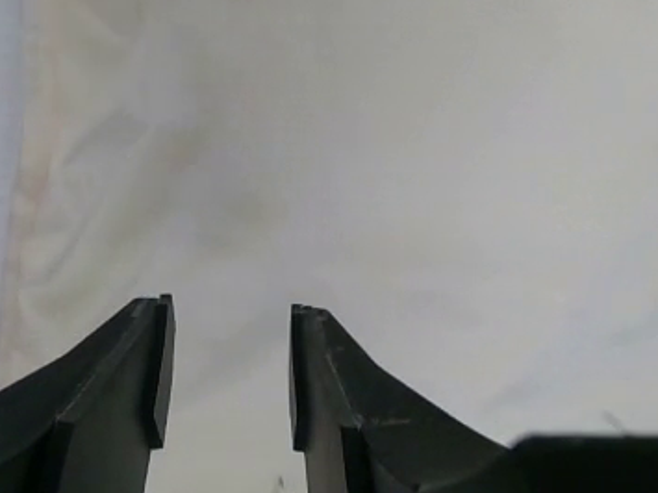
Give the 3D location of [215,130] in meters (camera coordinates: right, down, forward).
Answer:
(-0.037, -0.038, 0.237)

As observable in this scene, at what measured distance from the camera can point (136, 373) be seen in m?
0.123

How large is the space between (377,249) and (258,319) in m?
0.054

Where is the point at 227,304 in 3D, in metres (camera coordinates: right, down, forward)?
(-0.039, 0.022, 0.272)

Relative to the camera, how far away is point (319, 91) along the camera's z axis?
24.6cm

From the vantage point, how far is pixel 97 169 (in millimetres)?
227

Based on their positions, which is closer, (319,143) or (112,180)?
(112,180)

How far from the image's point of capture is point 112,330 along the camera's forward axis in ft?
0.399

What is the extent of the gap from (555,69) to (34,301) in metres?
0.207

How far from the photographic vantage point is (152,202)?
0.788 ft

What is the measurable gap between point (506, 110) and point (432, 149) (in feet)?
0.106

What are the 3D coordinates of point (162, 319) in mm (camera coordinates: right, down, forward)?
(-34, 15, 148)

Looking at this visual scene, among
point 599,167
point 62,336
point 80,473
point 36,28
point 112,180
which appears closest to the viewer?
point 80,473

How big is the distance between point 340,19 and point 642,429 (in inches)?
12.39

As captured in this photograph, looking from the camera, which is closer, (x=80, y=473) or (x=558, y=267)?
(x=80, y=473)

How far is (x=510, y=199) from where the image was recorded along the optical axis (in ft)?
0.995

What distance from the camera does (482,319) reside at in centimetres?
33.0

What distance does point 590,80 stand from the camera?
29.0 centimetres

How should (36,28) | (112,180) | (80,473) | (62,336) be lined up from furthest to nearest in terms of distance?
(62,336), (112,180), (36,28), (80,473)

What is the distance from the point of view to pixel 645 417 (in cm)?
41.9

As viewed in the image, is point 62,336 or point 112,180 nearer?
point 112,180

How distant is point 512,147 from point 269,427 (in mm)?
151

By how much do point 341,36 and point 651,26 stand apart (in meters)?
0.129
